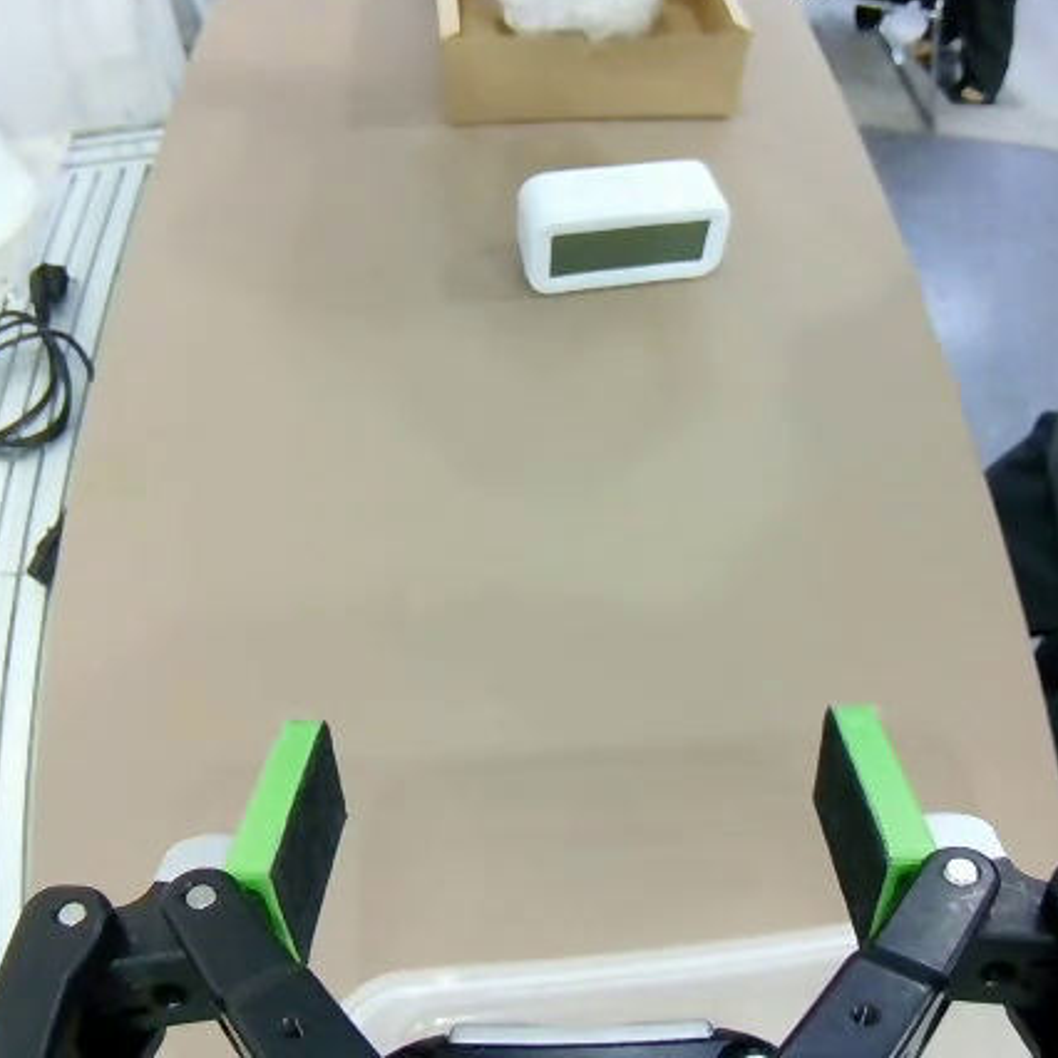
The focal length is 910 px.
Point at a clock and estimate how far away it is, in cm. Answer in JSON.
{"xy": [627, 224], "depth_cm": 56.6}
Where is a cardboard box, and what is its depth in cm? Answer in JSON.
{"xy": [681, 70], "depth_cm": 66.8}
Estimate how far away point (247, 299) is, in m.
0.599
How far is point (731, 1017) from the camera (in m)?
0.396
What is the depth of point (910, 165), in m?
2.051
